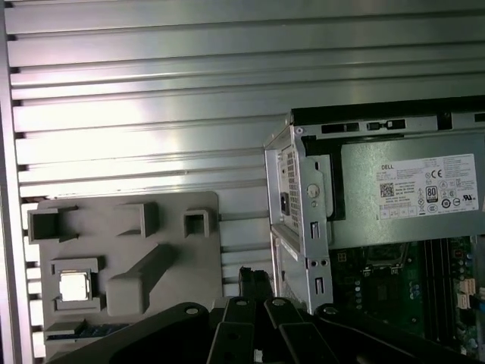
Query: If the robot picked up the grey fixture, which horizontal direction would it need to carry it to reach the cpu?
Result: left
Query: As seen in the frame, should the grey fixture be carried up or down to reach the cpu?
Result: down
Query: Considering only width, is the cpu narrow enough to pass between fingers opened to 2 cm? Reply YES or NO.
Result: NO.
